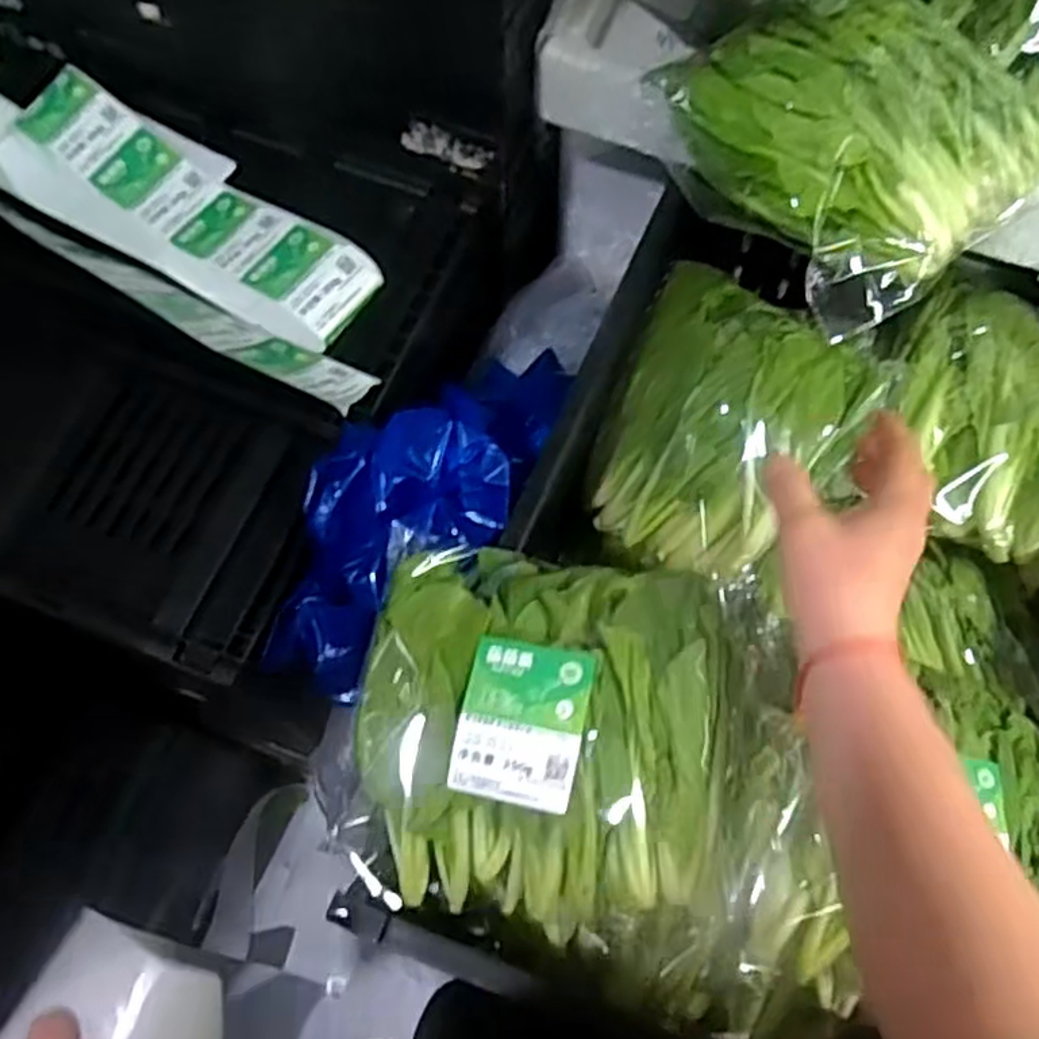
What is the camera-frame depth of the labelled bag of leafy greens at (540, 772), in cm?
45.1
